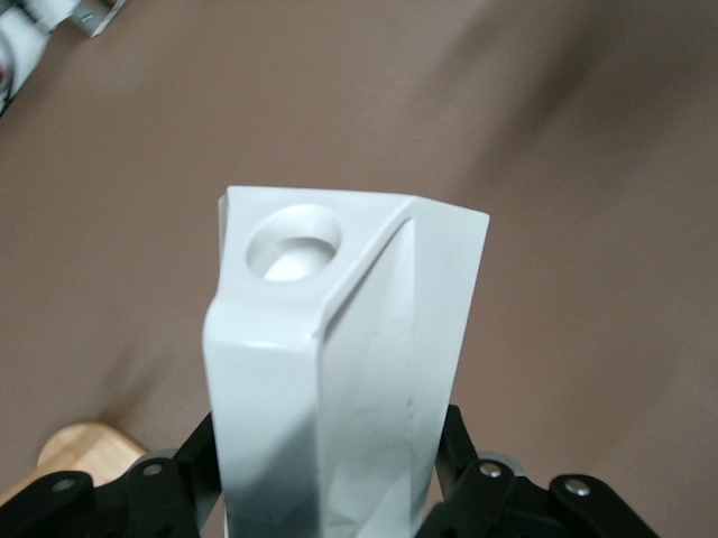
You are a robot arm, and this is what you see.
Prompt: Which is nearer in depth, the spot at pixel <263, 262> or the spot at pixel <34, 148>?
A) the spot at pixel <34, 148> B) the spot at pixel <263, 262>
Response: B

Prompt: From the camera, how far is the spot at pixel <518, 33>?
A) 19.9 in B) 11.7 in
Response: A

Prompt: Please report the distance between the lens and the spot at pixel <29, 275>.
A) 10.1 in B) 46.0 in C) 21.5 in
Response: C

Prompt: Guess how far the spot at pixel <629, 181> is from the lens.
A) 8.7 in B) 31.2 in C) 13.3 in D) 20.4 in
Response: D

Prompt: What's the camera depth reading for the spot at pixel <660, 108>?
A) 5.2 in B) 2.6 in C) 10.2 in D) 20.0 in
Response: D

